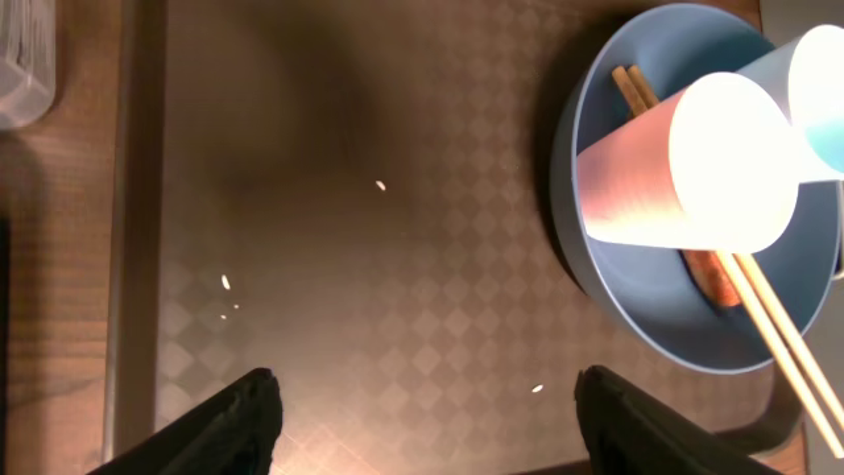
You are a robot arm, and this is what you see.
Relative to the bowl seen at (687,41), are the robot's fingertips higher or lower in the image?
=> Lower
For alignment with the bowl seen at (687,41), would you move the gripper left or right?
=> Right
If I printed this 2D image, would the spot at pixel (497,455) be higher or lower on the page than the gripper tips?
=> Lower
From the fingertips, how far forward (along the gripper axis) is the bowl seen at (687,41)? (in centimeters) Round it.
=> 21 cm
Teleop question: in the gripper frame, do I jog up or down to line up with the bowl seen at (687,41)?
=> Up
